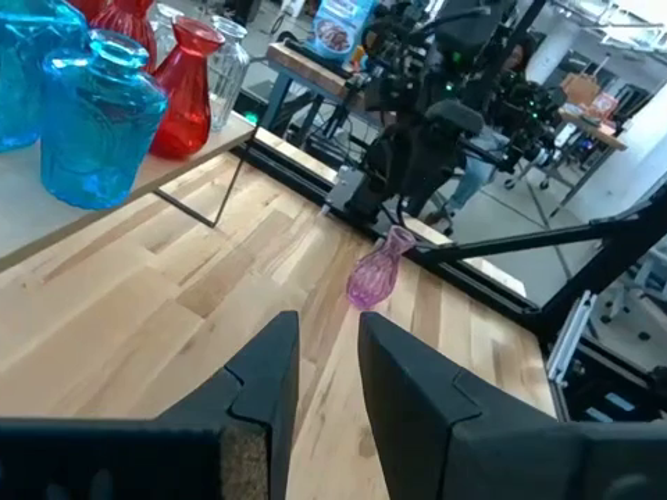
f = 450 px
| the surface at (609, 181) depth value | 5.17 meters |
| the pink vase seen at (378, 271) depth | 0.58 meters |
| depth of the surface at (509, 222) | 4.41 meters |
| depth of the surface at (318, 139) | 2.98 meters |
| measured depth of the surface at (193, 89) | 0.35 meters |
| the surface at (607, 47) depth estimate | 4.91 meters |
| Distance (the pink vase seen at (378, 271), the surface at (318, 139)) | 2.52 meters |
